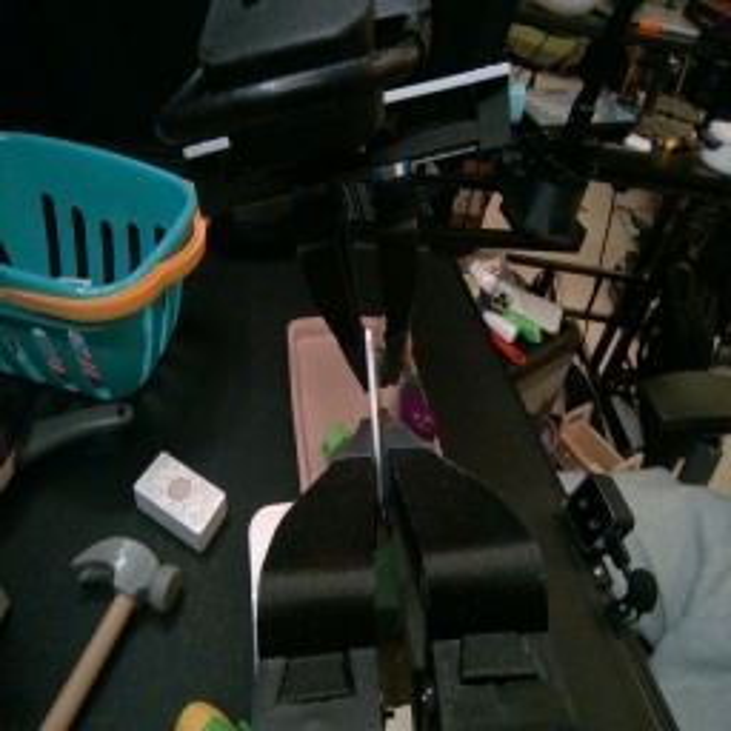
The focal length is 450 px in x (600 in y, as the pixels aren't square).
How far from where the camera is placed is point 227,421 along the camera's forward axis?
18.02 inches

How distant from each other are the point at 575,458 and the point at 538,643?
1.38 metres

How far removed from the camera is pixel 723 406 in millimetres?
728

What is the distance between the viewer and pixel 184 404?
46.1 centimetres

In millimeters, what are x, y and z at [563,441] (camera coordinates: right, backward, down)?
(620, -1328, 162)

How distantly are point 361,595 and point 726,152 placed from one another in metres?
1.35

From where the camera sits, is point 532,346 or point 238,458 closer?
point 238,458

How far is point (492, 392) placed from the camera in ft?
1.83

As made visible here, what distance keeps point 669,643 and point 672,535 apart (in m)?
0.11

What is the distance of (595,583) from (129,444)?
17.88 inches

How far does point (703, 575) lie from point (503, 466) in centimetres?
31.4

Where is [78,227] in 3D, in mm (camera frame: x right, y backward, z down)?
(-323, -510, -124)

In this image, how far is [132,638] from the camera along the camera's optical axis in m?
0.33

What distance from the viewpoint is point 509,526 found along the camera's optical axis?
0.262ft

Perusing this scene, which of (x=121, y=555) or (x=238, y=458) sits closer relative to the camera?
(x=121, y=555)

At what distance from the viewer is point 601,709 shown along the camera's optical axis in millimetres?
353

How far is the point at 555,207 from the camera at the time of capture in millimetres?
760

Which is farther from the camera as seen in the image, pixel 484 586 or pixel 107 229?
pixel 107 229

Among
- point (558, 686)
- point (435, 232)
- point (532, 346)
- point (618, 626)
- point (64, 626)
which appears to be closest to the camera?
point (558, 686)

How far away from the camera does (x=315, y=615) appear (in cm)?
7.0

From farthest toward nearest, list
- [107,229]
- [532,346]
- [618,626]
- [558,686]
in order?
[532,346], [107,229], [618,626], [558,686]

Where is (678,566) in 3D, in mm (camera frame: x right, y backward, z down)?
(419, -574, 193)

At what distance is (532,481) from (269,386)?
0.984 feet
